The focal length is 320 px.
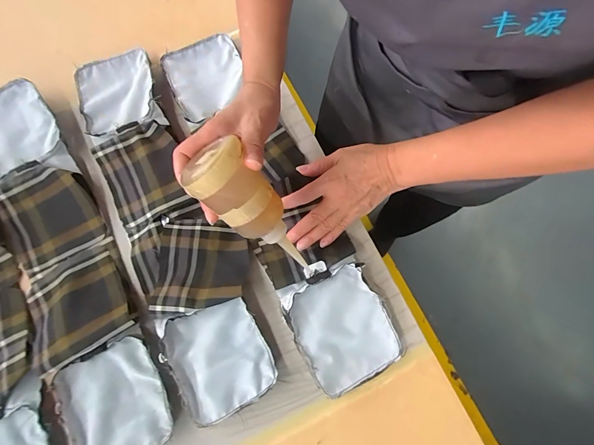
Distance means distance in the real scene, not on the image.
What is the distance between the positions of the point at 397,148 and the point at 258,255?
221 mm

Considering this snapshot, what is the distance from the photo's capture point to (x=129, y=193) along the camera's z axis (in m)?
0.449

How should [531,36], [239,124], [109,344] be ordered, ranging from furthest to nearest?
[109,344] > [239,124] > [531,36]

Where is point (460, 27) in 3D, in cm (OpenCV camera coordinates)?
(10.2, -12.2, 20.1)

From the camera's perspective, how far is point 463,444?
14.85 inches

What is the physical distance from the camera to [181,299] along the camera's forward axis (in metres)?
0.397

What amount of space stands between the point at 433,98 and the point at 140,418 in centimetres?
53.1

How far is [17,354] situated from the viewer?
38.4cm

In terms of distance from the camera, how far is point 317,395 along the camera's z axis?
394 mm

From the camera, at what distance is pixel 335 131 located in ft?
2.247

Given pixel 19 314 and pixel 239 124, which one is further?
pixel 19 314

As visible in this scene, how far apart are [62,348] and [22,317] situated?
0.281 ft

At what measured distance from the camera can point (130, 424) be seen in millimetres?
369

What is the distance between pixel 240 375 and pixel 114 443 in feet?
0.502

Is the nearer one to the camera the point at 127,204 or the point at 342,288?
the point at 342,288

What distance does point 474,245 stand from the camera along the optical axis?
47.99 inches

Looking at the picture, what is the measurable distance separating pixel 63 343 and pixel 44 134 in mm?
294

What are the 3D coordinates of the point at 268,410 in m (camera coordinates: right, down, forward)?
(-0.034, 0.229, 0.391)

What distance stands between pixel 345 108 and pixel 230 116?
325 mm

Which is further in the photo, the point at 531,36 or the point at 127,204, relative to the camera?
the point at 127,204

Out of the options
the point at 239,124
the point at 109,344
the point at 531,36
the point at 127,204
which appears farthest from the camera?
the point at 127,204

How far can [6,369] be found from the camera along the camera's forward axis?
1.232ft

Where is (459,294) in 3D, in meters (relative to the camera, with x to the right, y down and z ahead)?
(0.583, 0.260, 1.154)
